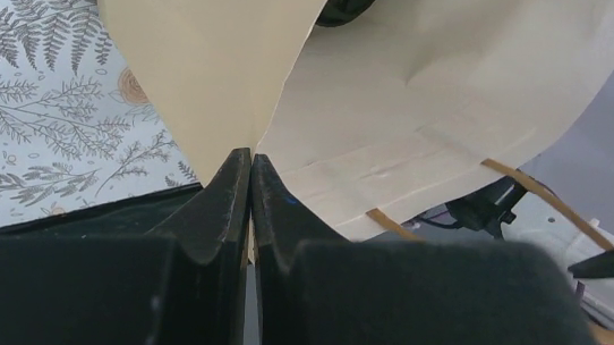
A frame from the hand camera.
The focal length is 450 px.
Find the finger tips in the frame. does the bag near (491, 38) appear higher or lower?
higher
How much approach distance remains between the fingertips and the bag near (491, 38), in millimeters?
115
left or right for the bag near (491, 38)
right
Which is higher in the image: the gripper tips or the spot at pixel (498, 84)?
the spot at pixel (498, 84)
